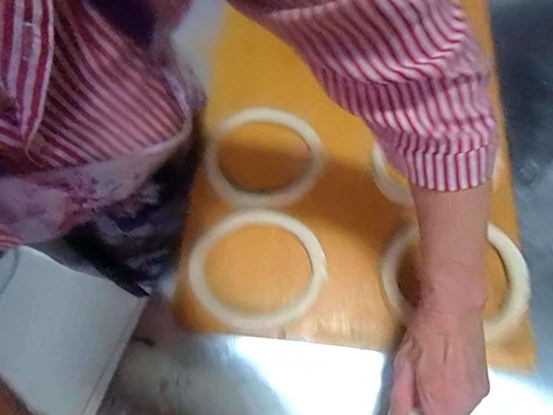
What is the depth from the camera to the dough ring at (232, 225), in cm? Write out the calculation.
Opposite edges: (187, 271), (326, 271)
True span across the view ≈ 17.6 cm
Apparent span = 326 − 187 = 139 px
Focal length ≈ 380 px
Depth = focal length × true span ÷ apparent span = 380 × 17.6 ÷ 139 = 48.1 cm
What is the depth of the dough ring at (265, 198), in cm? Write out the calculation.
Opposite edges: (204, 157), (323, 157)
True span across the view ≈ 17.0 cm
Apparent span = 323 − 204 = 119 px
Depth = focal length × true span ÷ apparent span = 380 × 17.0 ÷ 119 = 54.3 cm
